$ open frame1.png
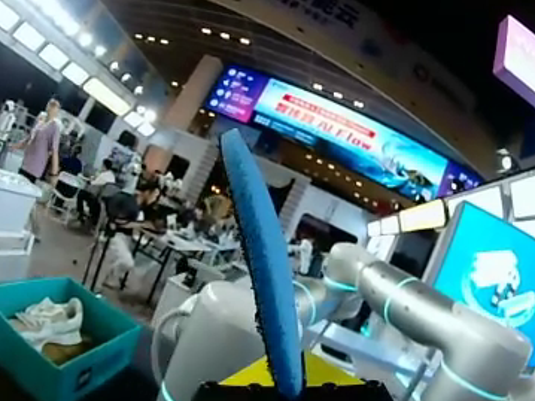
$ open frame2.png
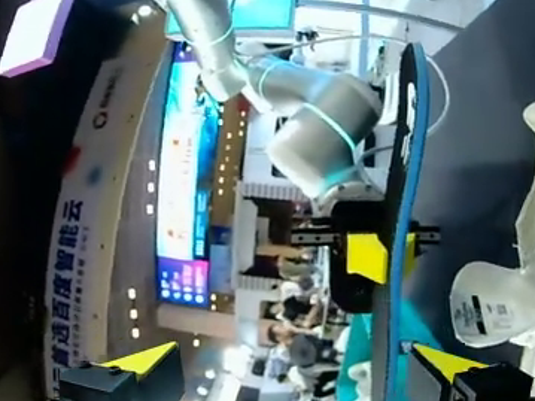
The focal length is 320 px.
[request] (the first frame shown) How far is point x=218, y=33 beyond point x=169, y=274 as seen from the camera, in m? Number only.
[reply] 2.40
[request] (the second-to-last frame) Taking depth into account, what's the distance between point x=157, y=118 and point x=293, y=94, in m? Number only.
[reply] 3.05
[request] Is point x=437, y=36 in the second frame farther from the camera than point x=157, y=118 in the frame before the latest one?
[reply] No
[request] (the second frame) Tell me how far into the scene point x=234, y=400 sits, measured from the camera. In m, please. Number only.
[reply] 5.82
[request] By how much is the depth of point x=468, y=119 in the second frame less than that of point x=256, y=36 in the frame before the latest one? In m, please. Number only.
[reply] 4.81
